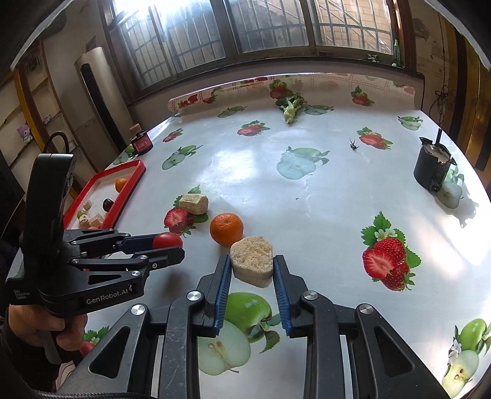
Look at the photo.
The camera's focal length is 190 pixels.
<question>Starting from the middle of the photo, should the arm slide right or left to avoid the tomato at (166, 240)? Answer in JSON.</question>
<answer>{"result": "right"}</answer>
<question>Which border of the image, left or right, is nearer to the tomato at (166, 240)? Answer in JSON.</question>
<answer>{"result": "left"}</answer>
